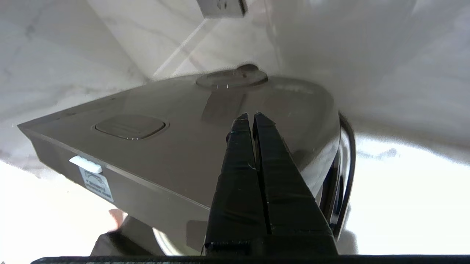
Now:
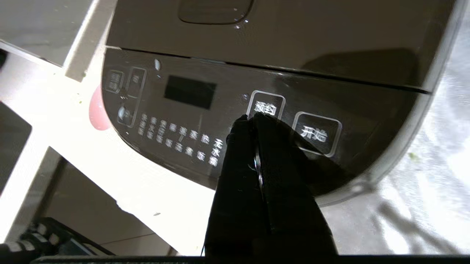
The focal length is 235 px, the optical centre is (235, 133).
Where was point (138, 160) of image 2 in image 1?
out of view
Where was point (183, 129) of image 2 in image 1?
out of view
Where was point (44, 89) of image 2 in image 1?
[22, 195]
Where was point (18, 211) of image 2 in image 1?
out of view
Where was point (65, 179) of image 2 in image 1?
out of view
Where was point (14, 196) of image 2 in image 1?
out of view
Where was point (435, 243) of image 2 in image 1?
out of view
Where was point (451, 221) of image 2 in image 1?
out of view
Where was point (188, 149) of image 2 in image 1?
out of view
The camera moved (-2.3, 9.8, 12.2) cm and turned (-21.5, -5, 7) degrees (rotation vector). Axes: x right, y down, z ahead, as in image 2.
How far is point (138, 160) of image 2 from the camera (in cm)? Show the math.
In image 1: out of view, so can't triangulate
Estimated depth ~ 42.8 cm
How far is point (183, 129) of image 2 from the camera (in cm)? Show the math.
In image 1: out of view, so can't triangulate
Estimated depth ~ 15.5 cm
